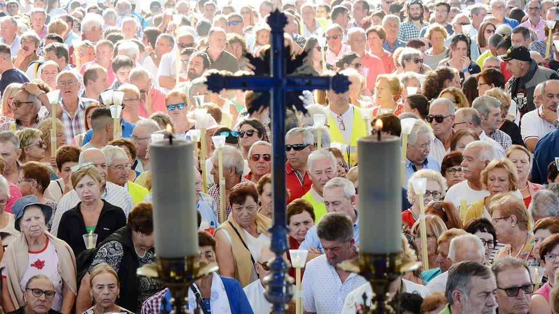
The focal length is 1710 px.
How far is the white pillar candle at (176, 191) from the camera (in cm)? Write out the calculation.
Endpoints: (172, 138), (178, 257)
Actual span ~ 26.7 cm
Span in pixels = sqrt((178 - 172)**2 + (257 - 138)**2) = 119 px
Distance from the camera = focal length * actual span / span in pixels = 1710 * 26.7 / 119 = 383.7 cm
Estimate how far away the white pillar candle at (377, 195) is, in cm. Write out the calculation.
Endpoints: (382, 135), (381, 253)
Actual span ~ 27.2 cm
Span in pixels = sqrt((382 - 381)**2 + (253 - 135)**2) = 118 px
Distance from the camera = focal length * actual span / span in pixels = 1710 * 27.2 / 118 = 394.2 cm
